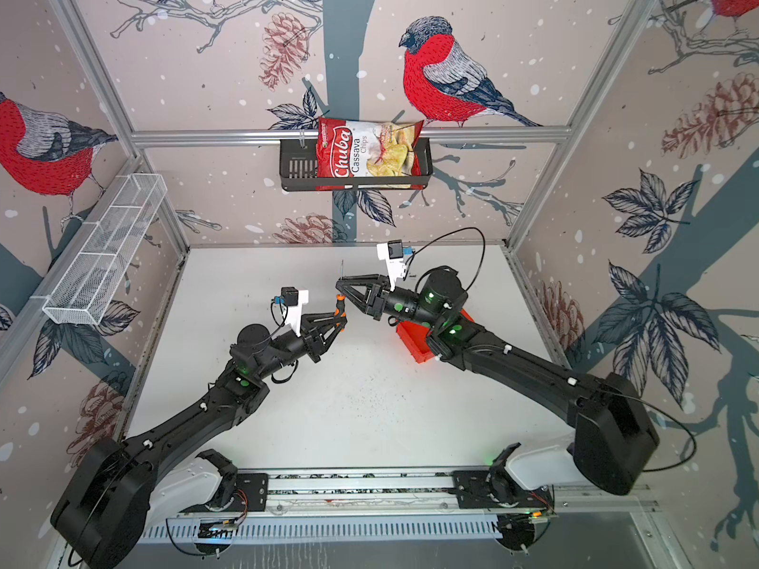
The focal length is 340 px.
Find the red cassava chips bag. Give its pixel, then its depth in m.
(361, 149), 0.888 m
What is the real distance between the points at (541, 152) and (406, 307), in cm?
73.2
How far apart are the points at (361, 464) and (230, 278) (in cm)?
67.6
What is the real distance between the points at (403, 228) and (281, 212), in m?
0.435
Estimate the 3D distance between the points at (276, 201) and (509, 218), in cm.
80.6
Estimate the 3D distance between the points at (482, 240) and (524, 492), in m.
0.473
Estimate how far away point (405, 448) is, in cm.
80.9
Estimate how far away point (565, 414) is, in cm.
46.0
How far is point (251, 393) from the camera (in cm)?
60.6
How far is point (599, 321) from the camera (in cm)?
87.1
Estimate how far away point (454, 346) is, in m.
0.590
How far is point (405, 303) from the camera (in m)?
0.638
